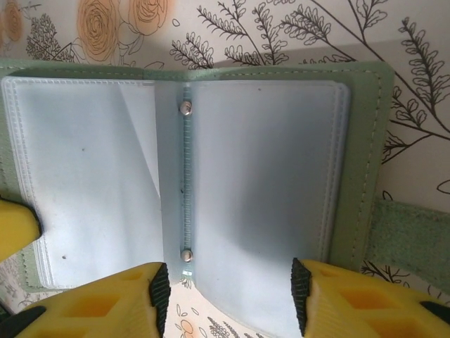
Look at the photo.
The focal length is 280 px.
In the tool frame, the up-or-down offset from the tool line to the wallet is 27 mm up.
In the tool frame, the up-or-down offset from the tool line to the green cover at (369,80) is 62 mm up.
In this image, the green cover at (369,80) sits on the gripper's right.
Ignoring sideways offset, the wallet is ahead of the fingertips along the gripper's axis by 22 mm.
